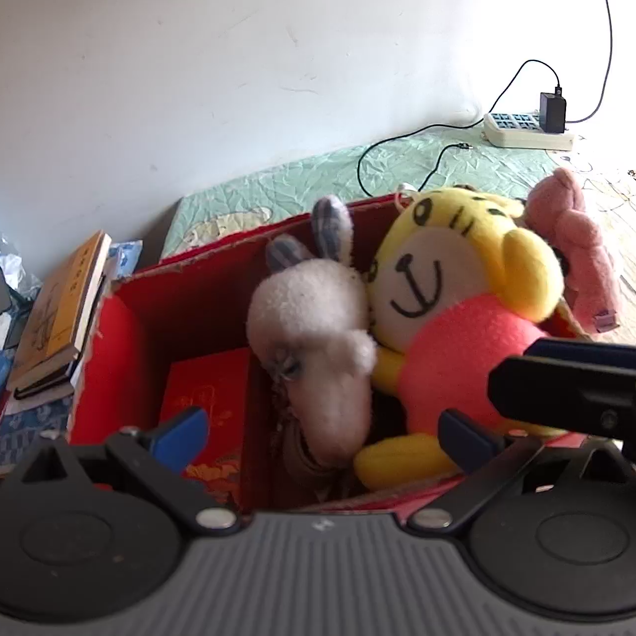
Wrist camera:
Q: Okay, the power strip versus the pink bear: which one's closer to the camera? Reply in plain English.
A: Of the two, the power strip and the pink bear, the one nearest the camera is the pink bear.
Q: For a two-finger grasp, how wide is the white plush dog? Report lengths in centimeters. Reply in plain English.
A: A gripper closing on the white plush dog needs an opening of about 6.9 cm.
Q: Which one is less deep in the scene, the white plush dog or the small red box at x=227, y=384? Reply in plain English.
A: In this photo, of the white plush dog and the small red box at x=227, y=384, the one closer to the camera is the white plush dog.
